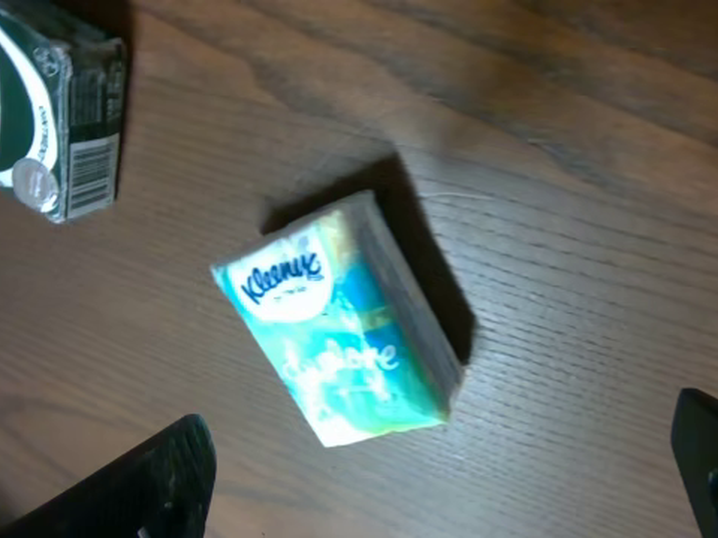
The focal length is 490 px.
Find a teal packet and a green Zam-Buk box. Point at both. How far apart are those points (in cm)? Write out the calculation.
Teal packet: pixel (320, 289), depth ≈ 13.5 cm
Green Zam-Buk box: pixel (38, 65), depth ≈ 13.8 cm
Gap in the image plane ≈ 10.4 cm
Depth gap = 13.8 - 13.5 = 0.3 cm
Distance = sqrt(gap in the image plane^2 + depth gap^2) = sqrt(10.4^2 + 0.3^2) = 10.4 cm
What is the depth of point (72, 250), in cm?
19.9
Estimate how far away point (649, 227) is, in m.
0.135
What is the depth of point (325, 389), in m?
0.152
